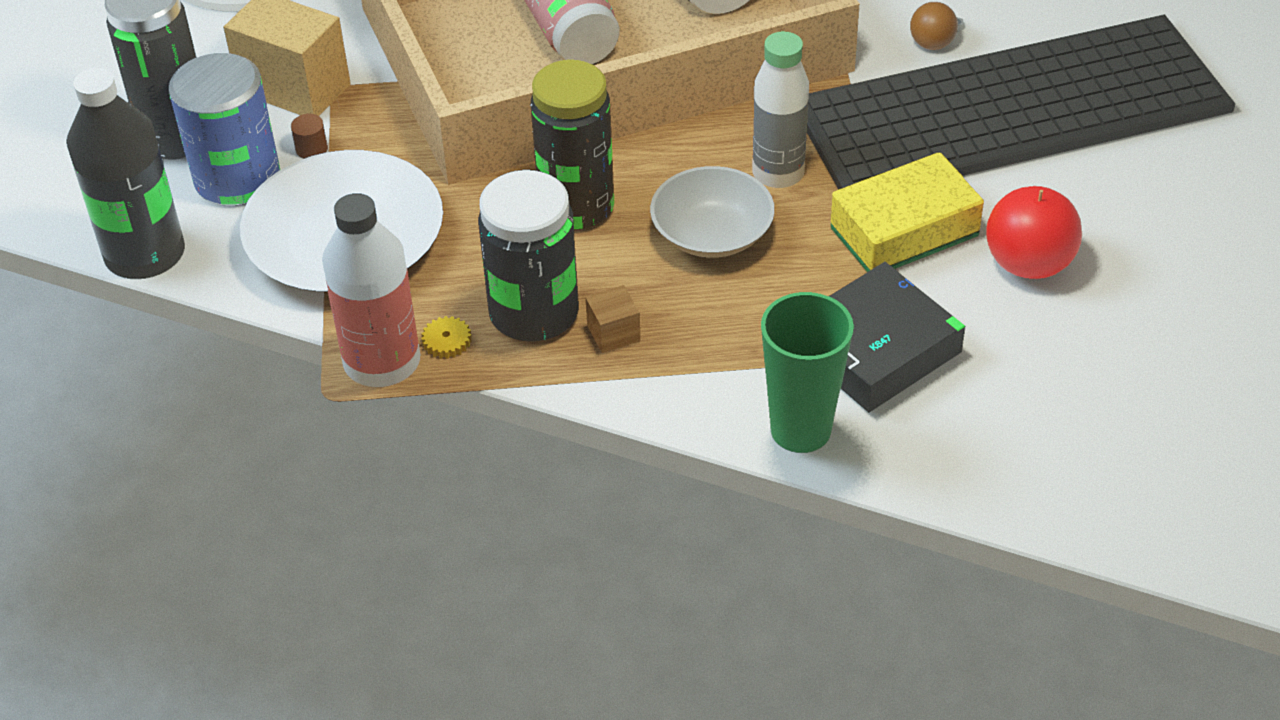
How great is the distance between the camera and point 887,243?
1546 millimetres

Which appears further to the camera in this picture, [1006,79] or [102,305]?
[102,305]

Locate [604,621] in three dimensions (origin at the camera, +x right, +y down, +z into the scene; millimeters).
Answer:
(-43, 319, 2387)

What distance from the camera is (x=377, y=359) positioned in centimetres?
147.9

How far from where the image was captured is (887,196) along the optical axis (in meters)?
1.573

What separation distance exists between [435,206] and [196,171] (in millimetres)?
203

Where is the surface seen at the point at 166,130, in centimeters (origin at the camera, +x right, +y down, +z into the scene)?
(-40.0, -19.4, 165.1)

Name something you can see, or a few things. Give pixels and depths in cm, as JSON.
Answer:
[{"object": "jar", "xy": [575, 136], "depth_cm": 153.1}]

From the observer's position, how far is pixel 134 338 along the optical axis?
8.927 feet

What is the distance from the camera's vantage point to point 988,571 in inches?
95.44

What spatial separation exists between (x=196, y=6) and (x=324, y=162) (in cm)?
28.6

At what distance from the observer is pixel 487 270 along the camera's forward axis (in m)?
1.489

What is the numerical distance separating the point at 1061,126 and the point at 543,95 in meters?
0.455

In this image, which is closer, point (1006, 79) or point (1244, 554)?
point (1244, 554)

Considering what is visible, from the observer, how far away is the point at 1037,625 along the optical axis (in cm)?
236.9

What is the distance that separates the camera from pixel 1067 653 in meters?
2.342

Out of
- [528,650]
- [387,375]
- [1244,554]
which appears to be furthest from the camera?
[528,650]

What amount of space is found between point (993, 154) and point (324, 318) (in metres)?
0.572
